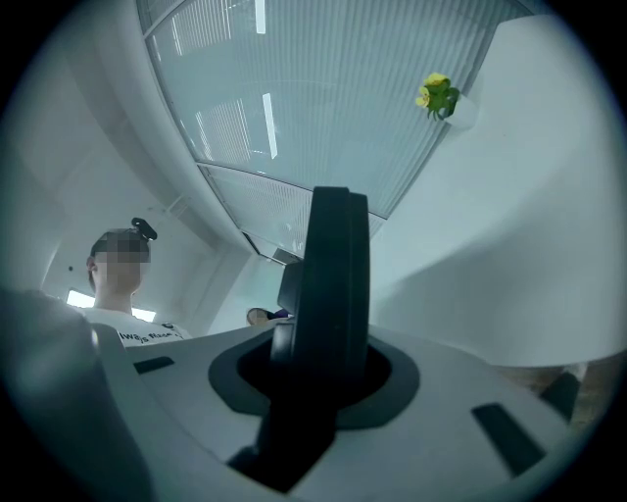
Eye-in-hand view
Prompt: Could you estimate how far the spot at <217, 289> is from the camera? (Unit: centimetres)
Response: 232 cm

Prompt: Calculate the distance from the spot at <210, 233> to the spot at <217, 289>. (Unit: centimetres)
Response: 99 cm

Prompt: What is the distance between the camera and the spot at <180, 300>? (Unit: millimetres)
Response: 2005 mm

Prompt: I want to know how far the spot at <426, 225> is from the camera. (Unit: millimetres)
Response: 324 mm

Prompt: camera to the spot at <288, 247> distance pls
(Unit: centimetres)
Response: 156 cm

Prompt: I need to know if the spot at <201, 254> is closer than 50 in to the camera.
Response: nope

